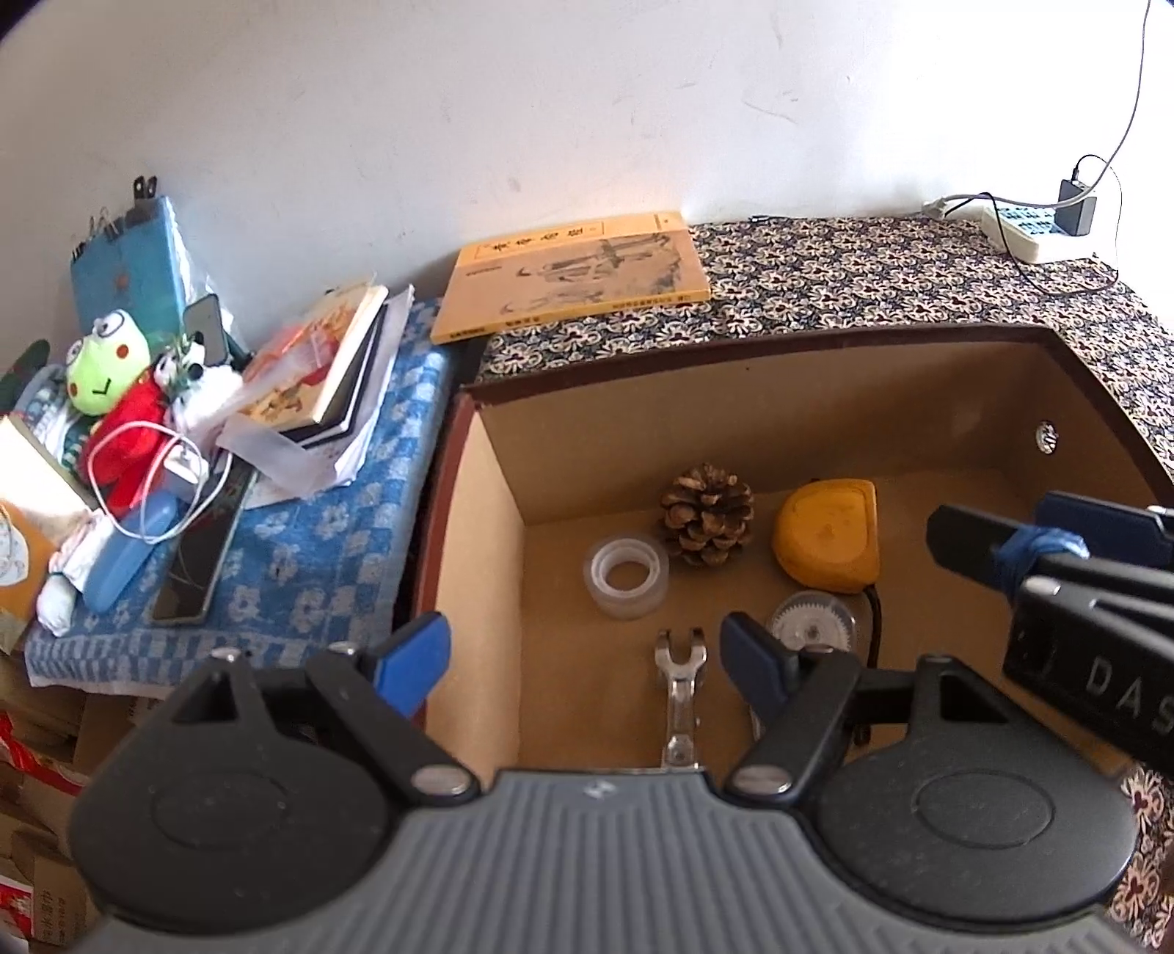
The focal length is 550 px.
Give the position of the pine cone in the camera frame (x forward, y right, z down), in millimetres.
266, 51, 8
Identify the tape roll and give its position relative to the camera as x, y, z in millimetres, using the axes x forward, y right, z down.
262, 11, 56
